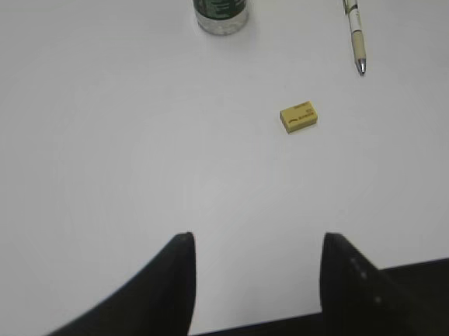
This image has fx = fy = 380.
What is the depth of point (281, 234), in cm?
33.0
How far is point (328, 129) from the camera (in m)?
0.377
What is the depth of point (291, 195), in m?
0.347
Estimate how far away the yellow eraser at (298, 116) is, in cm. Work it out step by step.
Physical size ≈ 3.4 cm
Opposite edges: (283, 122), (315, 111)
Apparent size = sqrt((315 - 283)^2 + (122 - 111)^2) = 34 px
Depth = focal length * physical size / apparent size = 380 * 3.4 / 34 = 38.0 cm
